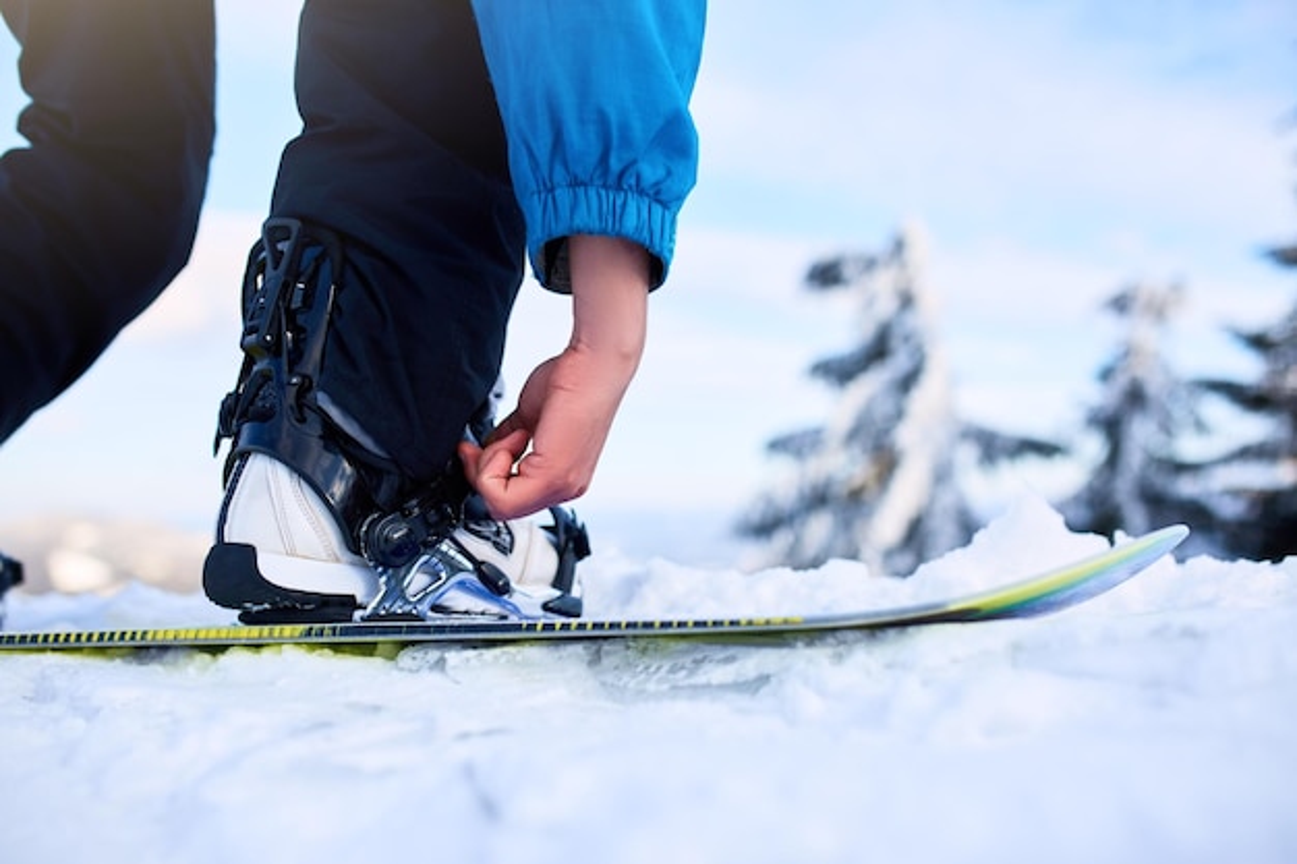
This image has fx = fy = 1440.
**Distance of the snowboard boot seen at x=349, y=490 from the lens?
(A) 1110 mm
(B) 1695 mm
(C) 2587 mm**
(A)

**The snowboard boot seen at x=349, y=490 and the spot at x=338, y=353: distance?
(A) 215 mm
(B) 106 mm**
(B)

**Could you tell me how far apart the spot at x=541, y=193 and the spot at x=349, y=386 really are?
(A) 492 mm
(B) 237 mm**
(B)

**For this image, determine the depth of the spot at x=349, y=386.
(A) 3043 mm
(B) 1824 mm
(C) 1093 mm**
(C)

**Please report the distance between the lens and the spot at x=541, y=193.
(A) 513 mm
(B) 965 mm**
(B)

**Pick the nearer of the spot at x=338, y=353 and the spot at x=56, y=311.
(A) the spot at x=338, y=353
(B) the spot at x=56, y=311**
(A)

